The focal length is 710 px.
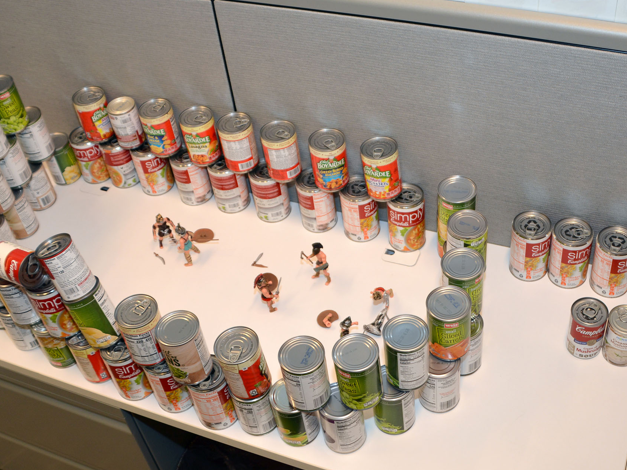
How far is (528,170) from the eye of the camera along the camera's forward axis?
1543 millimetres

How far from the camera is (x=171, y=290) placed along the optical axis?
1.71m

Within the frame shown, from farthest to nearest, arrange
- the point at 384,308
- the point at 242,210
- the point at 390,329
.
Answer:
the point at 242,210, the point at 384,308, the point at 390,329

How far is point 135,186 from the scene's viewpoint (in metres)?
2.01

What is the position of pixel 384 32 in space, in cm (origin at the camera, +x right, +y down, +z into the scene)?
(15, -41, 145)

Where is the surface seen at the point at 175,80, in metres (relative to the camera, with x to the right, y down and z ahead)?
(-0.35, -0.39, 1.79)

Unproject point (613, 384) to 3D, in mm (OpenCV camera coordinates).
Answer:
(610, 304, 1428)

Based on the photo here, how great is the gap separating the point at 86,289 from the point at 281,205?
2.01 feet

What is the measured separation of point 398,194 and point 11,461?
4.74ft

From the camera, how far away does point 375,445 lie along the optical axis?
54.9 inches

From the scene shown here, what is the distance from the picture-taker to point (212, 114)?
1779mm

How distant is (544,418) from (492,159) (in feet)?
1.84

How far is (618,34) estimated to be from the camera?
1.25 m

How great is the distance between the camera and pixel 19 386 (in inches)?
68.7

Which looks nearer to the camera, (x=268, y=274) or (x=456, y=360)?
(x=456, y=360)

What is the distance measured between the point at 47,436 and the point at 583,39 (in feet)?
5.28

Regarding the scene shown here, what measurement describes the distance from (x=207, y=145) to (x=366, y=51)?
0.49 m

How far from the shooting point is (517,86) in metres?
1.41

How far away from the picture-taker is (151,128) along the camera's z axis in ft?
5.87

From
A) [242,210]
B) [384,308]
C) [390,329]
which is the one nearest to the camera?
[390,329]

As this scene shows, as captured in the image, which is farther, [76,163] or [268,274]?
[76,163]

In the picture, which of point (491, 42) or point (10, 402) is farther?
point (10, 402)

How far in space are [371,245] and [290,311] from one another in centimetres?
28
